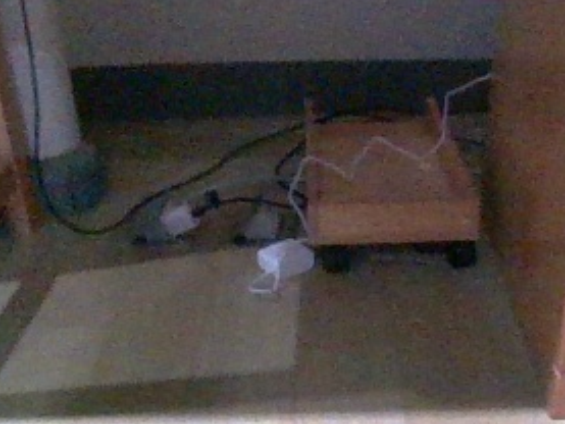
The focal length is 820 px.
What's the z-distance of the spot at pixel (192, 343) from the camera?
1088 mm
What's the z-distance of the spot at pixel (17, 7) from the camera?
1298 mm
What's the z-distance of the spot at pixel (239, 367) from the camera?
1033 mm
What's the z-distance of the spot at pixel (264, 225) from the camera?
1388 mm
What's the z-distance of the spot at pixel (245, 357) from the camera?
1051 mm
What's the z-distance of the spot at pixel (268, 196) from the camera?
1472 mm
